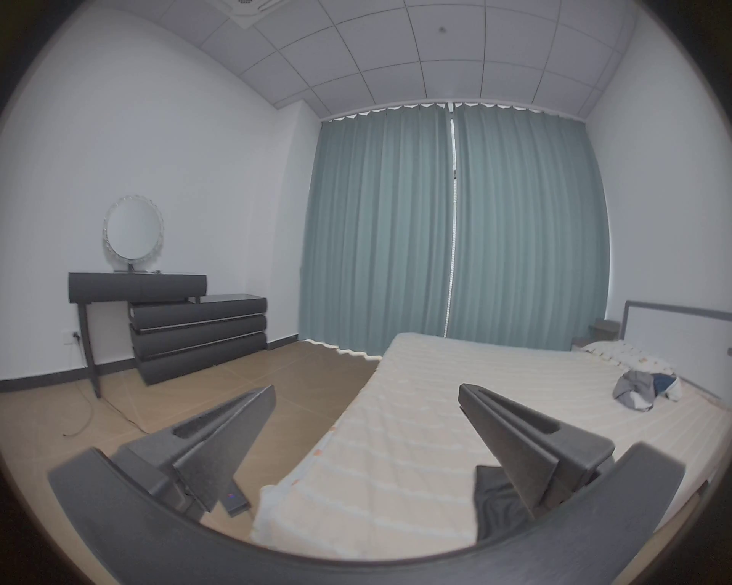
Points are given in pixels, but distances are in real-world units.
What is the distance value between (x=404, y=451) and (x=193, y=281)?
162.0 cm

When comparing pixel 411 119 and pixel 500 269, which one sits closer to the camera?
pixel 500 269

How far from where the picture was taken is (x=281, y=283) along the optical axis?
6.494ft

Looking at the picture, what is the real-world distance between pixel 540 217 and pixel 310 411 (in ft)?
7.837

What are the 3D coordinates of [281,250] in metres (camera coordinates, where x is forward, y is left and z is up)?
(1.932, 0.858, 0.441)

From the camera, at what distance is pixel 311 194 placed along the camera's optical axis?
7.086 ft

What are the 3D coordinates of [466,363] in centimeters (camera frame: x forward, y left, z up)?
(93.9, -53.1, -36.7)

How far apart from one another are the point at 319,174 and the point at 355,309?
5.413ft

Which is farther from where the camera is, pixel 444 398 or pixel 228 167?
pixel 228 167

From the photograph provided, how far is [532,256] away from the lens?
1.412 m

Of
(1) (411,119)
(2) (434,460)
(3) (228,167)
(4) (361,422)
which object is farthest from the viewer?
(1) (411,119)

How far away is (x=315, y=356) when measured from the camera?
1900 millimetres

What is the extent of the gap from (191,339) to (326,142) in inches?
100.13

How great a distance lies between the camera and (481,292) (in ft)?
5.218

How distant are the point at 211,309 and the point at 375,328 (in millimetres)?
1469

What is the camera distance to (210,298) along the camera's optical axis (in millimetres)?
1409

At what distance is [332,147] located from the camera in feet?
6.743

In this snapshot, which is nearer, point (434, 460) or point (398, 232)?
point (434, 460)

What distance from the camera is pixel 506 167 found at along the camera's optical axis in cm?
143.3

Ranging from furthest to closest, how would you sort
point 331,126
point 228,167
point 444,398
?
point 331,126 > point 228,167 > point 444,398

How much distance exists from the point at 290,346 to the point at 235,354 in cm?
66.1

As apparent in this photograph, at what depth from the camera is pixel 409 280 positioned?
1.813 metres

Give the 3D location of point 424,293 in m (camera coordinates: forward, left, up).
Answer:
(1.768, -0.544, 0.000)
